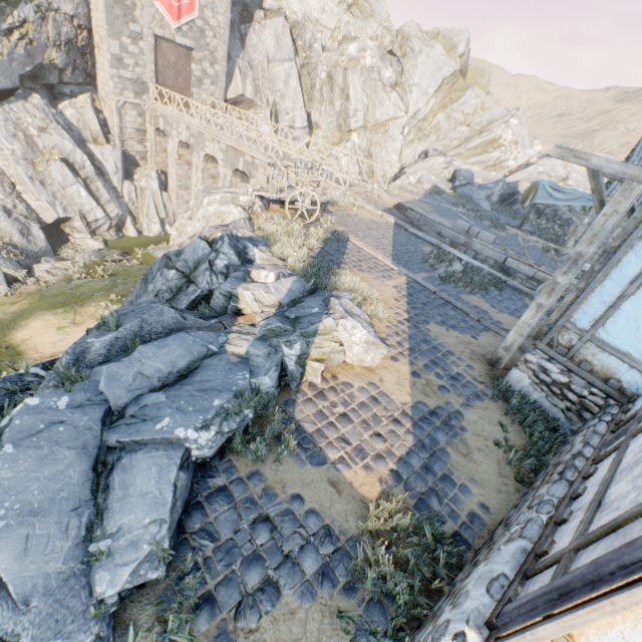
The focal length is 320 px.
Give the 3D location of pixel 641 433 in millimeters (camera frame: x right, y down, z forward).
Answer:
(3315, 1167, 3320)

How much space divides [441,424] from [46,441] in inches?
203

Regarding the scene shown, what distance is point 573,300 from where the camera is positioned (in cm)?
559

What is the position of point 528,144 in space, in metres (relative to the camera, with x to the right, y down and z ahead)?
(18.84, -16.01, 29.19)

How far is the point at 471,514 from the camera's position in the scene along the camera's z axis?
13.5 feet

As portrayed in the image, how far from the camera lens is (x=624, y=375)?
5.21m

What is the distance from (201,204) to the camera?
9547 millimetres

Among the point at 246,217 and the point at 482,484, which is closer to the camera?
the point at 482,484

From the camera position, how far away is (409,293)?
8.98 m

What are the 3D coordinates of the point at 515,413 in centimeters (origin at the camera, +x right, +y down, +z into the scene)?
(351, 168, 581)

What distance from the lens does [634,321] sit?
5.01 m

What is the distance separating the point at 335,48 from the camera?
31000 millimetres

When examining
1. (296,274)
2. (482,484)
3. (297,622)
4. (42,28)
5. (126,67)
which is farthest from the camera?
(126,67)

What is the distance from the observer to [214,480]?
3.63 metres

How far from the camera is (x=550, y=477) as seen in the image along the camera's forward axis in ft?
12.6

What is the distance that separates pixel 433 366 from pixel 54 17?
2840 cm

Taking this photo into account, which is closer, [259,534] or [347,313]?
[259,534]

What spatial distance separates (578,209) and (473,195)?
8.48 m

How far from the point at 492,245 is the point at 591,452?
1337 centimetres

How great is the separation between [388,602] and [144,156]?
3077 centimetres

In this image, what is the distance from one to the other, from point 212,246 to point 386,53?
1362 inches

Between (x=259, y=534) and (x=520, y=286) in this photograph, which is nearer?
(x=259, y=534)

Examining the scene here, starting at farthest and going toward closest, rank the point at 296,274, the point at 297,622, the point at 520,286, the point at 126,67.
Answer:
the point at 126,67 → the point at 520,286 → the point at 296,274 → the point at 297,622
